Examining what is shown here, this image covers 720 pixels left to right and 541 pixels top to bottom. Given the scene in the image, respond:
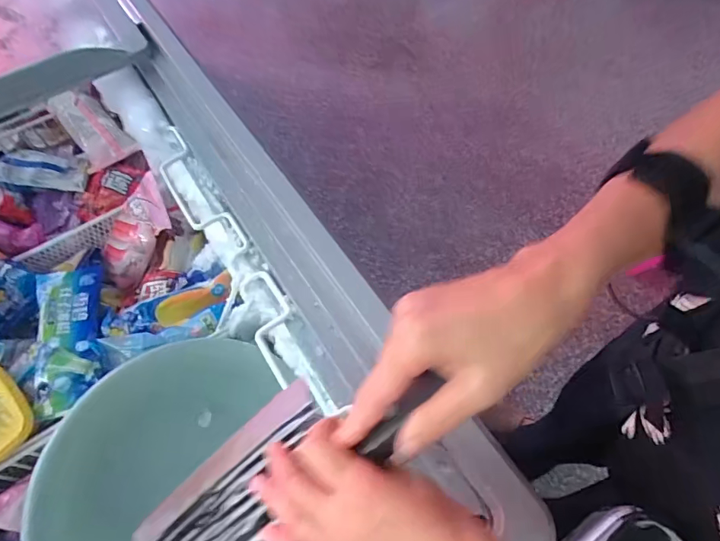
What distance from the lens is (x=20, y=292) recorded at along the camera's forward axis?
58.6cm

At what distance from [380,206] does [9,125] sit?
1.05 meters

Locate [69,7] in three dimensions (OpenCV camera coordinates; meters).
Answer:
(-0.418, -0.378, 0.665)

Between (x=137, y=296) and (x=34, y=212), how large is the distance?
0.27m

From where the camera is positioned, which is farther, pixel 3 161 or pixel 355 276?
pixel 3 161

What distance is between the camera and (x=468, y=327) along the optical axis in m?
0.24

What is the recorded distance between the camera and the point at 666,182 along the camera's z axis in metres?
0.28

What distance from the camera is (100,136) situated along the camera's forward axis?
27.80 inches

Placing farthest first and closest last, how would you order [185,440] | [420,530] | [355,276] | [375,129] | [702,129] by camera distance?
[375,129] > [185,440] > [355,276] > [702,129] > [420,530]

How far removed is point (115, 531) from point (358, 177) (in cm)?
129.1

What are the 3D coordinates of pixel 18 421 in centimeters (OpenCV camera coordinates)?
(-36.3, 16.1, 49.2)

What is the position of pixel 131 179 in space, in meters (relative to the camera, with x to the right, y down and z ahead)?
(-0.354, -0.141, 0.715)

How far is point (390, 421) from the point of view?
0.27m

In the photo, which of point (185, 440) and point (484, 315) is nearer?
point (484, 315)

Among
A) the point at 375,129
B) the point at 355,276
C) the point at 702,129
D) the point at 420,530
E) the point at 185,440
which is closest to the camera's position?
the point at 420,530

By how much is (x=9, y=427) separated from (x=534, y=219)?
1644 mm

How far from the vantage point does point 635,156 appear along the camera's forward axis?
0.28 meters

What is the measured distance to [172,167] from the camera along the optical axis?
0.60m

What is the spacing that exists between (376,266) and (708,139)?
3.926 ft

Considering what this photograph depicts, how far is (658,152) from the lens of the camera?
0.28 m

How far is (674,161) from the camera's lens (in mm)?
285

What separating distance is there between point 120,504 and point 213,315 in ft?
0.74

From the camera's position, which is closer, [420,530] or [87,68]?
[420,530]
